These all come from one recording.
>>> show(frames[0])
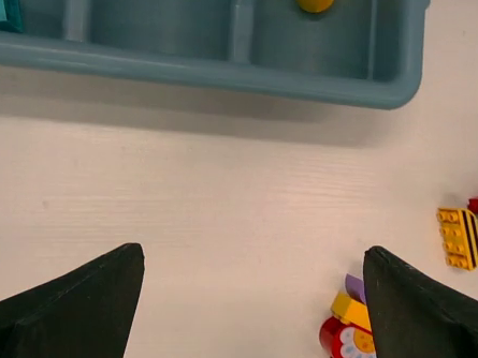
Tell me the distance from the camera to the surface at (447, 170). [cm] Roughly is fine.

roughly 42cm

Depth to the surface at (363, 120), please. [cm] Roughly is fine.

roughly 41cm

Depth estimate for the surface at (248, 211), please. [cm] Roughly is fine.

roughly 38cm

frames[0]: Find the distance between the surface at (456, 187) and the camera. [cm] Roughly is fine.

roughly 42cm

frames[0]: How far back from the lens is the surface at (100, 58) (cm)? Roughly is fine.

roughly 28cm

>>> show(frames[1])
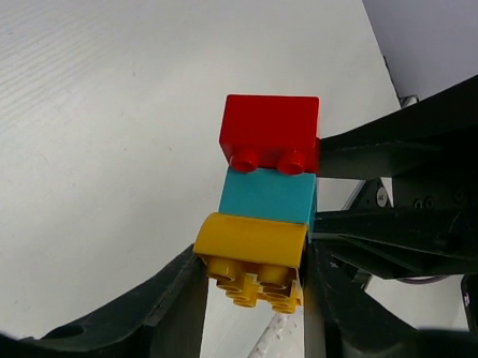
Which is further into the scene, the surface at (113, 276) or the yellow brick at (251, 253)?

the surface at (113, 276)

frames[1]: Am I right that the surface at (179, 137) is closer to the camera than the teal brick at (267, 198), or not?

no

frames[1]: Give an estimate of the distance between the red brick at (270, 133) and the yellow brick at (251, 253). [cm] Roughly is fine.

roughly 4cm

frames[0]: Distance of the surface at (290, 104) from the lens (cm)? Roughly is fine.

roughly 40cm

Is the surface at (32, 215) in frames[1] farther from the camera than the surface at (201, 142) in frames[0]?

no

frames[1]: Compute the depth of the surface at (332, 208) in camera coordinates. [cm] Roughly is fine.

roughly 54cm

